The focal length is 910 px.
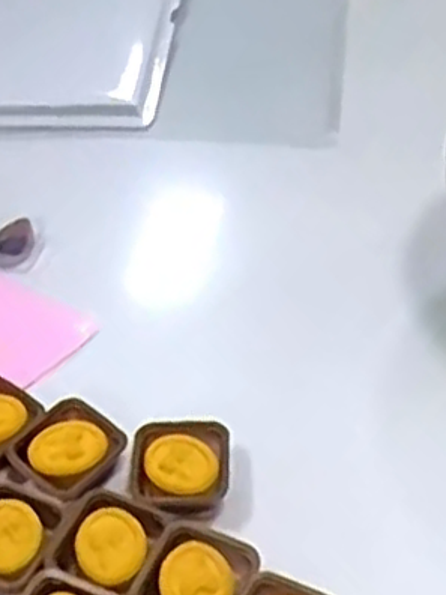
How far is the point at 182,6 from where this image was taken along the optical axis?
3.370 feet

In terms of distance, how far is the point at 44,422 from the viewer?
0.65 meters

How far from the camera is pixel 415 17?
104.7cm

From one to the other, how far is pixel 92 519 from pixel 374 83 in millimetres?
577

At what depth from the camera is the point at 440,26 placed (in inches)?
41.11

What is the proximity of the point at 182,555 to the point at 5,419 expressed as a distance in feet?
0.55

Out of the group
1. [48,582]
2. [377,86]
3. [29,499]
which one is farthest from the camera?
[377,86]

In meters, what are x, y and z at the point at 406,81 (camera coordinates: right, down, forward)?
(0.198, -0.233, 0.972)

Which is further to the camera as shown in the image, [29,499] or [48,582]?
[29,499]

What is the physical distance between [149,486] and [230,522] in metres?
0.06

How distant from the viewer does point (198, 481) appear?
0.62 metres

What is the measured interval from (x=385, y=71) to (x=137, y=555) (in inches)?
24.23

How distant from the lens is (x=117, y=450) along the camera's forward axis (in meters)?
0.63

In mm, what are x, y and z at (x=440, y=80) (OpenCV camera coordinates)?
(240, -239, 989)

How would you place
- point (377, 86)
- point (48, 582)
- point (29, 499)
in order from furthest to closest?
point (377, 86) > point (29, 499) > point (48, 582)

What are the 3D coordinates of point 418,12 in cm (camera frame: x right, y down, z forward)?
(22.8, -33.3, 105.1)

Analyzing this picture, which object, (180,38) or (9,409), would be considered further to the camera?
(180,38)

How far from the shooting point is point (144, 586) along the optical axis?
0.56m

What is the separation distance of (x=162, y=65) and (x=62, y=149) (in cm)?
14.0

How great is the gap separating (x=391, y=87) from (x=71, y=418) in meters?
0.53

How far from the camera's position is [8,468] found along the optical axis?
0.65m

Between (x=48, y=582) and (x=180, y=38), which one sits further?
(x=180, y=38)

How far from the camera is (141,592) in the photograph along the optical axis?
21.79 inches
